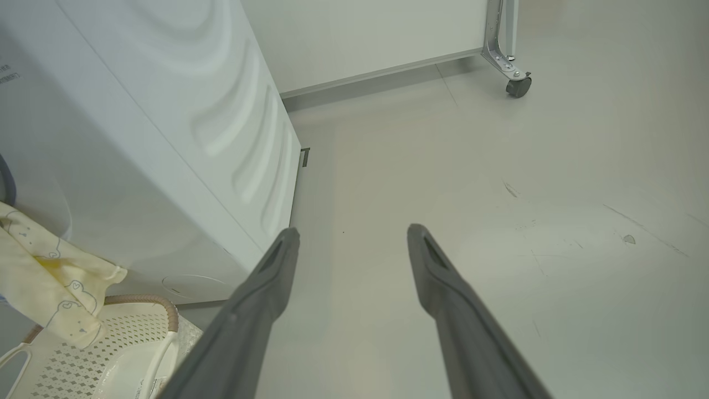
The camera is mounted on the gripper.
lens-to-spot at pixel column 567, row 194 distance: 505 mm.
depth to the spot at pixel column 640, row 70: 695 mm.
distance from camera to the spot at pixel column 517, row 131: 644 mm.
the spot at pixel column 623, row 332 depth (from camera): 343 mm.
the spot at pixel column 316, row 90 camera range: 824 mm.
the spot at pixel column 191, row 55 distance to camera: 341 mm.
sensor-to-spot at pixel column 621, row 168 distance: 517 mm.
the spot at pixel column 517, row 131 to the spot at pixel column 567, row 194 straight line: 206 mm.
